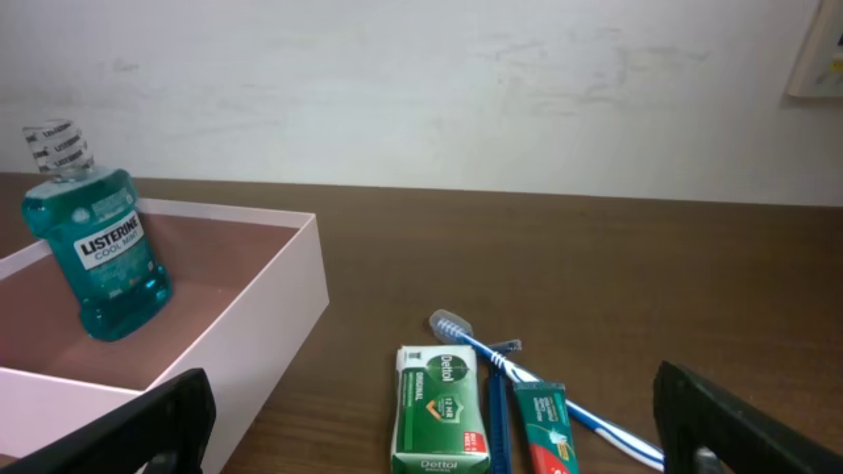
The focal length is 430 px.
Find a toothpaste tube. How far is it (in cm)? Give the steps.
Position in the image: (540, 395)
Endpoints: (525, 431), (569, 424)
Size in pixels = √((569 - 525)² + (431 - 424)²) = 45 px
True size ≈ 2.7 cm
Depth = focal length × true size / size in pixels = 430 × 2.7 / 45 = 25.8 cm
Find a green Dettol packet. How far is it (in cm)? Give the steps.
Position in the image: (440, 445)
Endpoints: (398, 409), (478, 409)
Size in pixels = 478 - 398 = 80 px
True size ≈ 4.8 cm
Depth = focal length × true size / size in pixels = 430 × 4.8 / 80 = 25.8 cm
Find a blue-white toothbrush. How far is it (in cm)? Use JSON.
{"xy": [452, 328], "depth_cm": 33.4}
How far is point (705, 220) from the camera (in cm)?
53.6
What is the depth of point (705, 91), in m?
0.53
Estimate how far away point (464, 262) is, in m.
0.46
